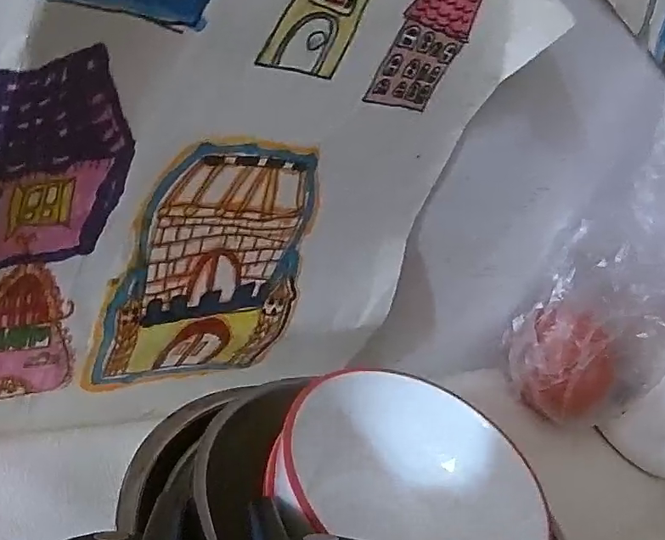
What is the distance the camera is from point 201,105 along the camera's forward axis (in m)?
0.188

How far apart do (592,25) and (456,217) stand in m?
0.129

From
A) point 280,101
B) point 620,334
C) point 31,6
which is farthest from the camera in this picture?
point 620,334

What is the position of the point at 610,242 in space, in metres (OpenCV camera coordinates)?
(0.167, -0.021, 0.355)

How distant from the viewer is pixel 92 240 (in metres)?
0.188

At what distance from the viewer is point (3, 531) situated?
167mm

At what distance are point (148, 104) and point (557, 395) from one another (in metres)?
0.317

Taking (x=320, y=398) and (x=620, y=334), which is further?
(x=620, y=334)

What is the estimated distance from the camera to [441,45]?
9.37 inches

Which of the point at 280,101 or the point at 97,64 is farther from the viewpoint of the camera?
the point at 280,101

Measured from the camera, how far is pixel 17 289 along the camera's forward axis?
0.177 meters

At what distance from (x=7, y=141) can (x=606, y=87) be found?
0.319 m

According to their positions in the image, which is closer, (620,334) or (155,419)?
(155,419)

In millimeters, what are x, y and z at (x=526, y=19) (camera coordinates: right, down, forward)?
(83, -105, 242)

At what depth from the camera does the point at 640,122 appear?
37.1cm

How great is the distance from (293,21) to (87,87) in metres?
0.069

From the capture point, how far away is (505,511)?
18.5cm

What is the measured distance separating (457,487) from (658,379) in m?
0.274

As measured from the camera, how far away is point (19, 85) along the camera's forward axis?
5.63 inches

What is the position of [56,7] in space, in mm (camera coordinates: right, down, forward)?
(-65, -68, 139)

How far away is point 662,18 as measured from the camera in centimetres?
33.8

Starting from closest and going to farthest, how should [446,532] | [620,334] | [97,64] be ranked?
[97,64] → [446,532] → [620,334]

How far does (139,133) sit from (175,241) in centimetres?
4.4
